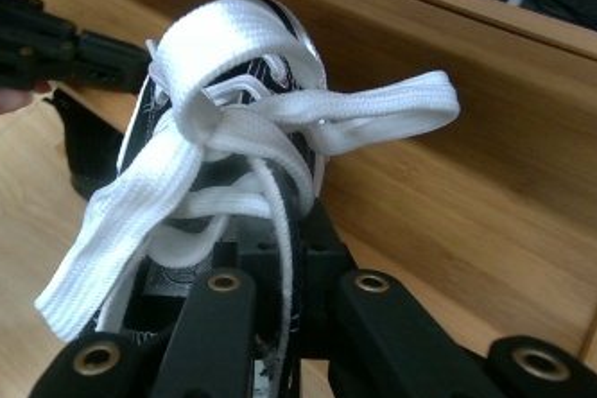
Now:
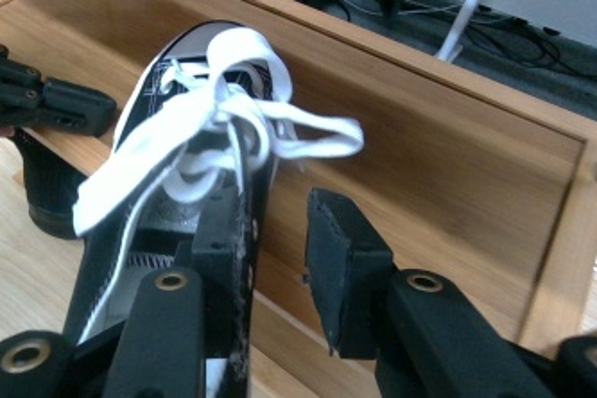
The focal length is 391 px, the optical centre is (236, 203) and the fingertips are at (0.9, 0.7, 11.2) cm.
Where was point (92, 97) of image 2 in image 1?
[127, 51]
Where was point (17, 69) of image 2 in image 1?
[53, 21]
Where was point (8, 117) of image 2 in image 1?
[44, 69]
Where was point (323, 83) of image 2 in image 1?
[373, 35]
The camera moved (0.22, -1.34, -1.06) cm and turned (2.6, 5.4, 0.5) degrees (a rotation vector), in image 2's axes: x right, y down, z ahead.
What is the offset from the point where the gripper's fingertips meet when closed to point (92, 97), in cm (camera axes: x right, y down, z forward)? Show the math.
In image 1: (127, 51)
Lens distortion: small
Without the rotation = (127, 51) rotated by (-2.6, -5.4, -0.5) degrees = (87, 68)
Shift in y = 68 − 97 = -29 px
Pixels from centre = 68 − 203 = -135 px
Depth = (focal length × move down − pixels from centre × move ahead) / shift = (391 × (-1.34) − (-135) × (-1.06)) / (-29) = (-523.94 − 143.1) / (-29) = -667.04 / (-29) = 23.0 cm
Right of the camera = (x − centre x) × depth / focal length = (92 − 236) × 23.0 / 391 = -8.5 cm
Down from the camera = (y − centre y) × depth / focal length = (97 − 203) × 23.0 / 391 = -6.2 cm
From the fingertips = (right, down, depth) − fingertips = (-8.5, -6.2, 23.0) − (0.9, 0.7, 11.2) = (-9.4, -6.9, 11.8) cm
Between the fingers? no
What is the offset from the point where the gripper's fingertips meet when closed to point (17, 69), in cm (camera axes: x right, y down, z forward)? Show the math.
In image 1: (53, 21)
Lens distortion: small
Without the rotation = (53, 21) rotated by (-2.6, -5.4, -0.5) degrees = (9, 35)
Shift in y = 35 − 69 = -34 px
Pixels from centre = 35 − 203 = -168 px
Depth = (focal length × move down − pixels from centre × move ahead) / shift = (391 × (-1.34) − (-168) × (-1.06)) / (-34) = (-523.94 − 178.08) / (-34) = -702.02 / (-34) = 20.6 cm
Right of the camera ≈ -11.7 cm
Down from the camera ≈ -7.2 cm
From the fingertips = (right, down, depth) − fingertips = (-11.7, -7.2, 20.6) − (0.9, 0.7, 11.2) = (-12.6, -7.9, 9.4) cm
Between the fingers? no
